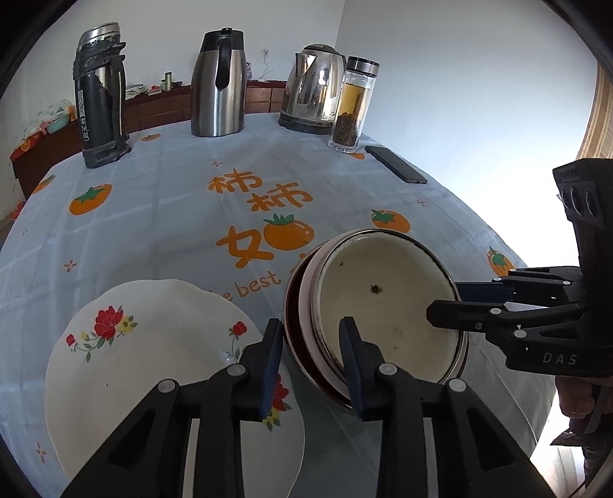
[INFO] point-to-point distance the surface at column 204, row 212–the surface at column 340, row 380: 240 millimeters
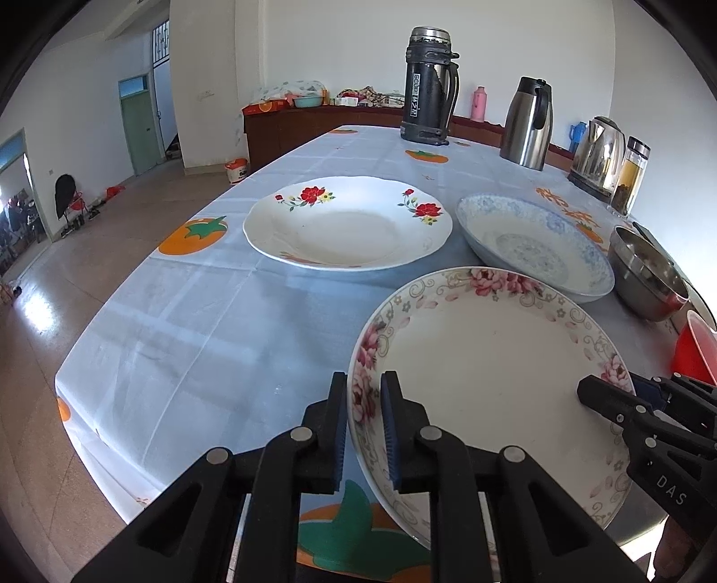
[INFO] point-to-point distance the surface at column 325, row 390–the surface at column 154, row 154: 6474 millimeters
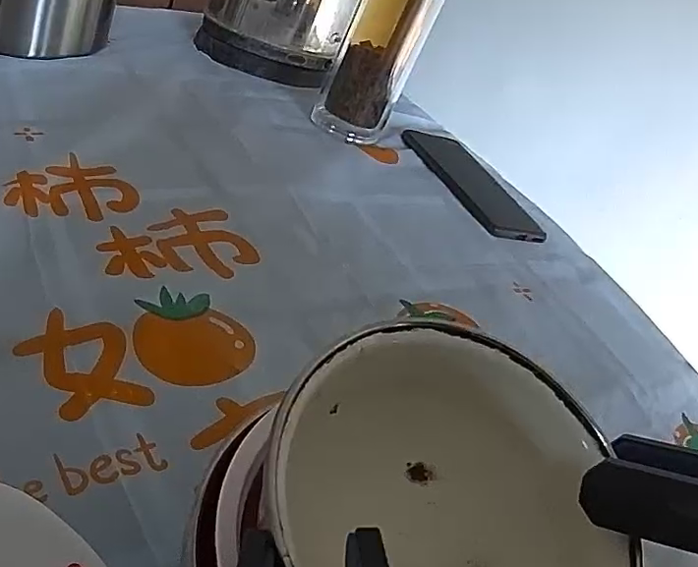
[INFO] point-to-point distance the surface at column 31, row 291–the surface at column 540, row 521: 224 millimeters
